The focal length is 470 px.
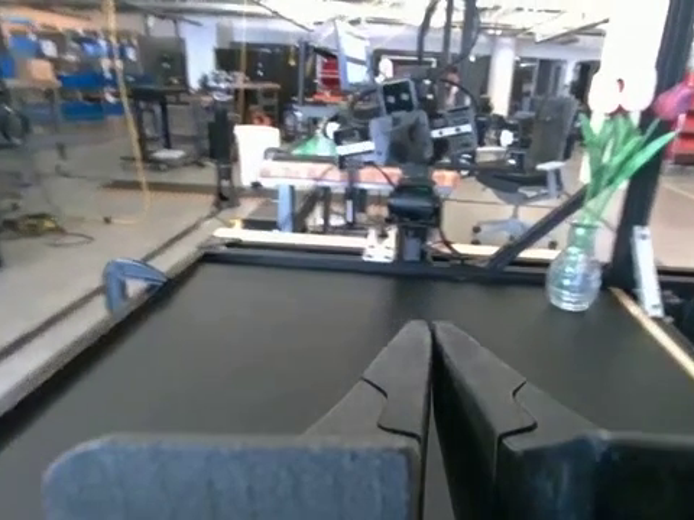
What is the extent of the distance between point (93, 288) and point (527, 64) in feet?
12.227

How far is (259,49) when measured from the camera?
15.391ft

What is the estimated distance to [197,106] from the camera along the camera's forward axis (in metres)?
5.031

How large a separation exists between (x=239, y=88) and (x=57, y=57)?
1.781m

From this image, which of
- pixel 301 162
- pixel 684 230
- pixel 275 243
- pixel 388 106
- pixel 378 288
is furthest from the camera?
pixel 684 230

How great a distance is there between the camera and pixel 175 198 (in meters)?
4.676

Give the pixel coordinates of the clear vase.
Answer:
[571, 279]

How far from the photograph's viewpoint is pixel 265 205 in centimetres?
270.5

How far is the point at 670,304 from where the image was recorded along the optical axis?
0.745 m

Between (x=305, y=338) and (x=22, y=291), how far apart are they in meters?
2.775

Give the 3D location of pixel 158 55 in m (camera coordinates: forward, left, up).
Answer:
(4.915, 1.891, 2.066)

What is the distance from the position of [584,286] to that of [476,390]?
0.669 metres

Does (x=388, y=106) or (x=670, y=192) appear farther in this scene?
(x=670, y=192)

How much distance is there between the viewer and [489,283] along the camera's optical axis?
29.79 inches

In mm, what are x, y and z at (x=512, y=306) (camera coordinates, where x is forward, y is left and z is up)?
(677, -247, -70)

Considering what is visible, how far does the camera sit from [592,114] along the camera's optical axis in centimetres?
57.2

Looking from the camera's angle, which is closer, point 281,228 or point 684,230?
point 281,228

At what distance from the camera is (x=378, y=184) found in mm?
1801
